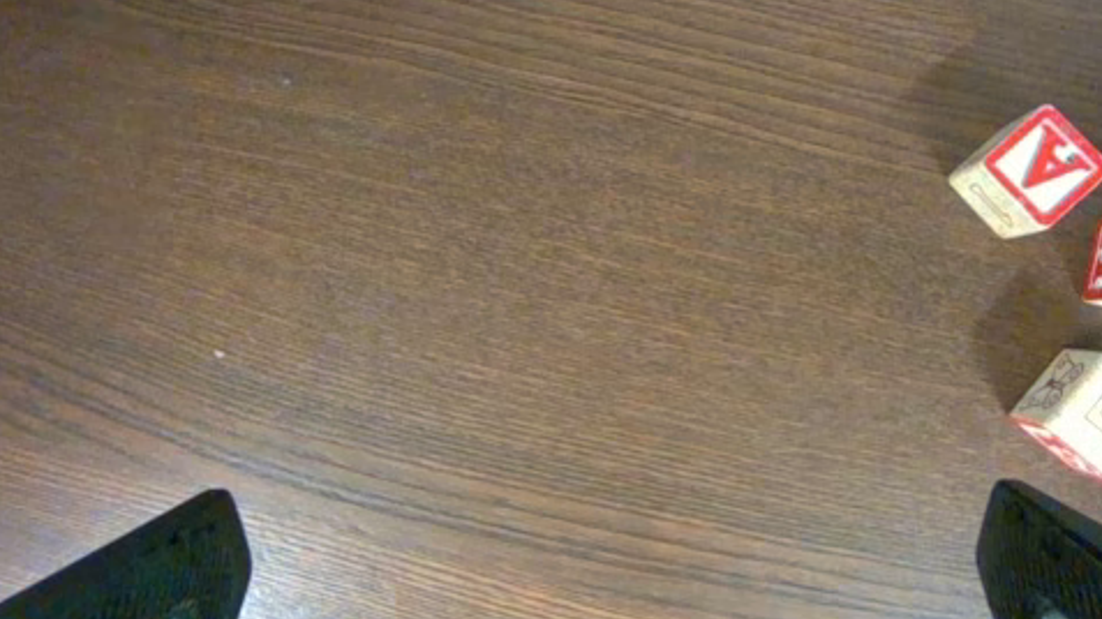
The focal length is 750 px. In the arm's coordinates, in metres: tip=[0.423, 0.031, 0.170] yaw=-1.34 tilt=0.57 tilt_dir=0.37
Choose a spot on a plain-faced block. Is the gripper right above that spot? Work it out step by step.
Plain-faced block: at (1096, 414)
Where the gripper would land: (657, 408)
Offset right in the picture ≈ 0.136 m
Offset up in the picture ≈ 0.003 m
Picture right, in the arm's axes = (cos(yaw), sin(yaw)) = (cos(-1.34), sin(-1.34)) = (0.229, -0.973)
Picture up, in the arm's axes = (-sin(yaw), cos(yaw)) = (0.973, 0.229)
Move = offset right × picture right + offset up × picture up = 0.136 × (0.229, -0.973) + 0.003 × (0.973, 0.229) = (0.034, -0.132) m
Target = tip + move = (0.423, 0.031) + (0.034, -0.132) = (0.457, -0.101) m
Length of the move = √(0.034² + (-0.132)²) = 0.136 m
Lined up (within 0.02 m)? 0.136 ≥ 0.02, so no
